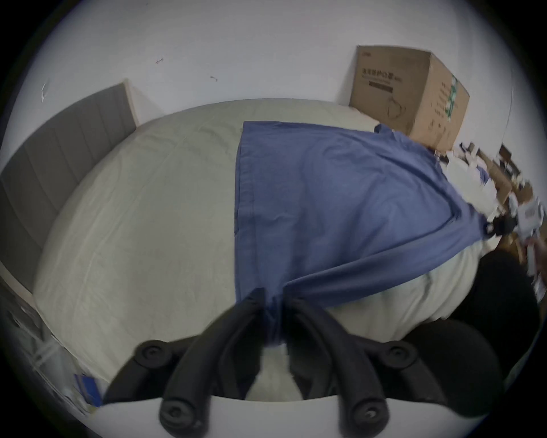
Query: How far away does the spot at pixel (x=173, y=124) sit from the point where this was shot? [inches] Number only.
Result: 21
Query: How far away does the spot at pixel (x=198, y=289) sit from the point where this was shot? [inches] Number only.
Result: 6
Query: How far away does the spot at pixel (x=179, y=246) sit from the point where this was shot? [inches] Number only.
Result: 7
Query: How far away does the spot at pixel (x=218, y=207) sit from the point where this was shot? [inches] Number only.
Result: 8
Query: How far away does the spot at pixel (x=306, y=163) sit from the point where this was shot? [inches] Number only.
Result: 10
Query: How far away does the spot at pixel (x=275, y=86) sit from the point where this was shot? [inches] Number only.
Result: 31
